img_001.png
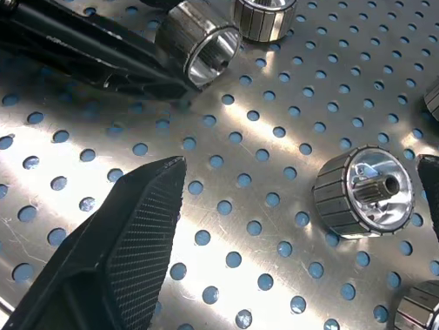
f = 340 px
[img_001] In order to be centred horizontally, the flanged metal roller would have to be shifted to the left.
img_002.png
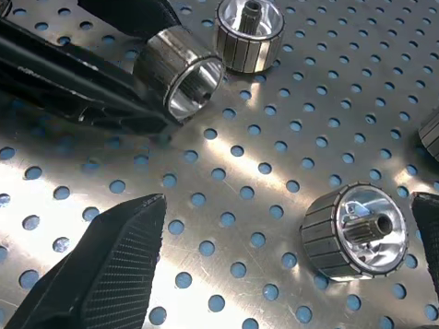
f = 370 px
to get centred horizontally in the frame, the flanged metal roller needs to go left.
